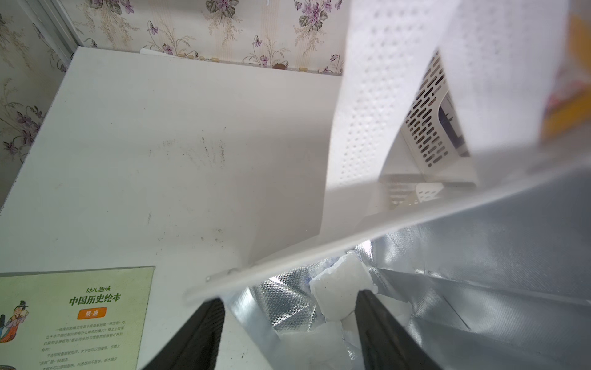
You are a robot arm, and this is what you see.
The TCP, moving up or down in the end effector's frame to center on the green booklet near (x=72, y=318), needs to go 16.7cm down.
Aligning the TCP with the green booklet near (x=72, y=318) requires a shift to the left.
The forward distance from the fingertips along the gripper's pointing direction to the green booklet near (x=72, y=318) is 9.5cm.
